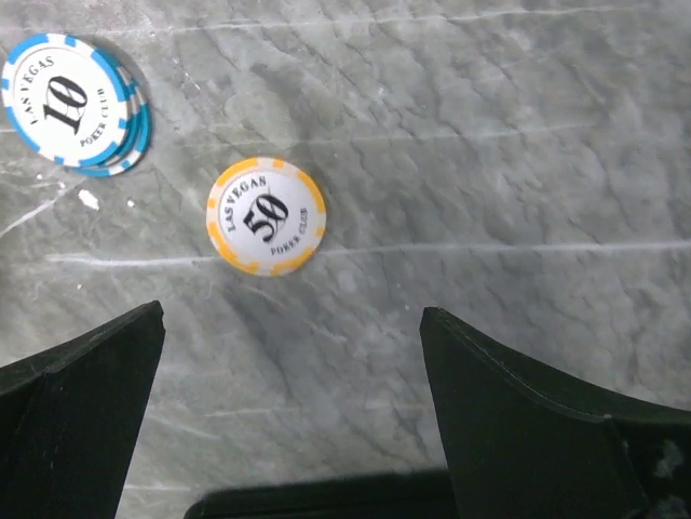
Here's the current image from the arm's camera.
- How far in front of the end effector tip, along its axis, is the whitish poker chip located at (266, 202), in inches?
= 1.2
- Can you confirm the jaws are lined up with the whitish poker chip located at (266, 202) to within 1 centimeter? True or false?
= false
